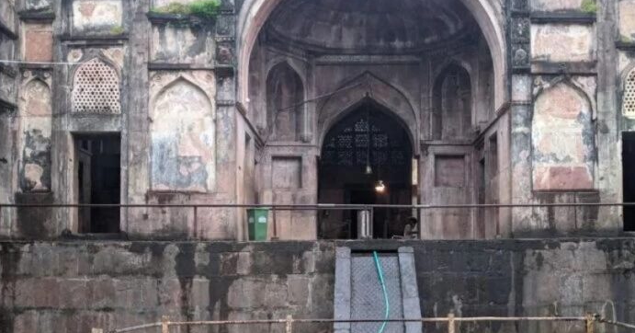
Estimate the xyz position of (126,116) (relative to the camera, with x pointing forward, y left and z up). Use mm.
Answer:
(16051, 3589, 944)

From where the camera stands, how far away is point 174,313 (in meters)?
14.3

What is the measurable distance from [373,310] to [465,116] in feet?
29.6

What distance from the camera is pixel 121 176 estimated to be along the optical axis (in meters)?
16.1

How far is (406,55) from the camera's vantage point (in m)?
21.2

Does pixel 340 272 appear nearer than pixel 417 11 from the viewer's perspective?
Yes

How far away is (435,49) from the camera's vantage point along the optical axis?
20.8 meters

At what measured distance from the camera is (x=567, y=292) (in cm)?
1422

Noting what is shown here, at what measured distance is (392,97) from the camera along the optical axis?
2134 centimetres

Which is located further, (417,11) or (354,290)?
(417,11)

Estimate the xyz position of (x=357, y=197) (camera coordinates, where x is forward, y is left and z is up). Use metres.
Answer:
(24.17, -1.15, -0.87)

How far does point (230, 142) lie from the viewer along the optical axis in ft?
52.6

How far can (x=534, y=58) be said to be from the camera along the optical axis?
628 inches

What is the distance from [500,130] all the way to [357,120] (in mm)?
6346

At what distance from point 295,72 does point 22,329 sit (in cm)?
938

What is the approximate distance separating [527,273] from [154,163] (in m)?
7.07

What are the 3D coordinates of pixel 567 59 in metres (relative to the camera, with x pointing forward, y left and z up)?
(15.92, -4.75, 2.03)

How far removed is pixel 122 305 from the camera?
1438 centimetres

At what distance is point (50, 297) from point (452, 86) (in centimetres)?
1119

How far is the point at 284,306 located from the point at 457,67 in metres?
9.05

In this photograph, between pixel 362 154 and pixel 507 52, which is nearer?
pixel 507 52
